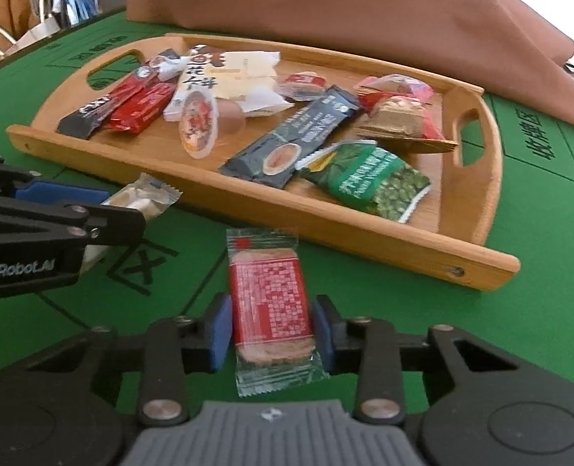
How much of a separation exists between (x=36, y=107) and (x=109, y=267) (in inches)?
10.93

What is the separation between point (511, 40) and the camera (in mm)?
382

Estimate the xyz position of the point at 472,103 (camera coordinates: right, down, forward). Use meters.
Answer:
(0.161, -0.108, 0.279)

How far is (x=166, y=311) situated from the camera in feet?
0.57

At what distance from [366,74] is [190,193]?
9.92 inches

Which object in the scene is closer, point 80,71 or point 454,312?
point 454,312

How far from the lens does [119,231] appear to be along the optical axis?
0.15 m

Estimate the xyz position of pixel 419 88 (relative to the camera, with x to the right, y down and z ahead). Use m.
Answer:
(0.118, -0.125, 0.296)

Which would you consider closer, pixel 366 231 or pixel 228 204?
pixel 366 231

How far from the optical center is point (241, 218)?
0.21 m

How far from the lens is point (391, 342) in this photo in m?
0.09

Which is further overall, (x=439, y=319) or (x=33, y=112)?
(x=33, y=112)

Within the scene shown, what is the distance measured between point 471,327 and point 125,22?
727 mm

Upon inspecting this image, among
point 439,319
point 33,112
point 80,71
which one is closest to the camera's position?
point 439,319

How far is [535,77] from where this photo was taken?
365 mm

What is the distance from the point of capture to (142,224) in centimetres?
17.1

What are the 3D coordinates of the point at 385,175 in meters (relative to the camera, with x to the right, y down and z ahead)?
(0.057, -0.032, 0.207)

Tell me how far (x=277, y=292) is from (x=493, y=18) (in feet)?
1.64

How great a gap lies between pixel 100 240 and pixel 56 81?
38.1 centimetres

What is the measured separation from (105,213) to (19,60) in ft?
1.87

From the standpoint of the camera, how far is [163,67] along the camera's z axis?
1.032 ft

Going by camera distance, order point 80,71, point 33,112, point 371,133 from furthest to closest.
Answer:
1. point 33,112
2. point 80,71
3. point 371,133

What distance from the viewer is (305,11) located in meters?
0.45
